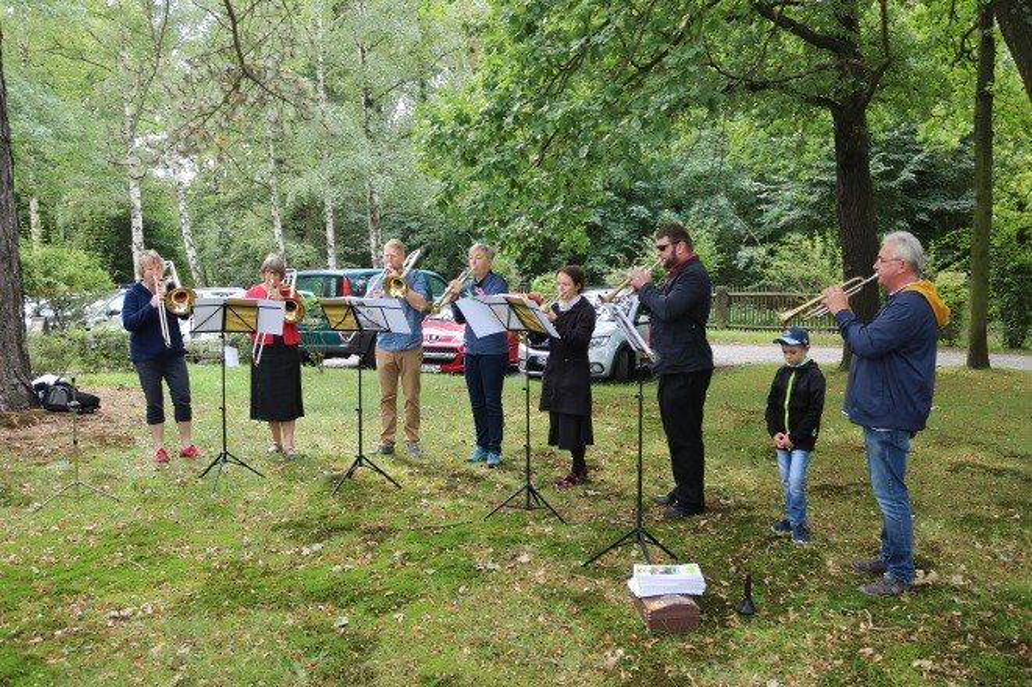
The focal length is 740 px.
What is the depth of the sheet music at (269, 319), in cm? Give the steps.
Edges: (269, 299), (269, 335)
True size ~ 29.8 cm
Apparent size = 335 - 299 = 36 px
Depth = focal length * true size / apparent size = 740 * 29.8 / 36 = 612.6 cm
